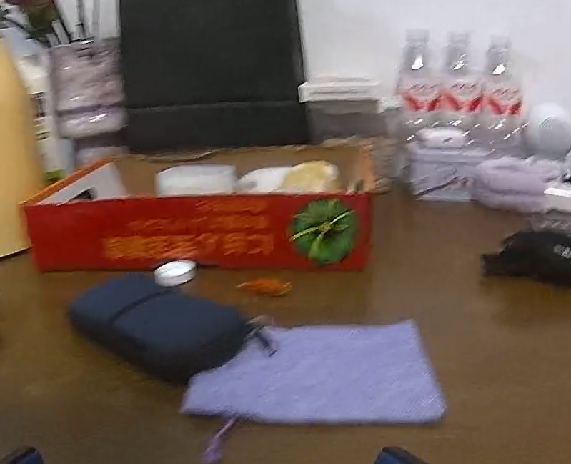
Which is more close to camera, the point at [191, 324] or the point at [243, 88]? Answer: The point at [191, 324].
What's the distance from my viewpoint to the point at [44, 335]? Answer: 36.2cm.
Depth reading at the point at [85, 394]? Answer: 29.2cm.
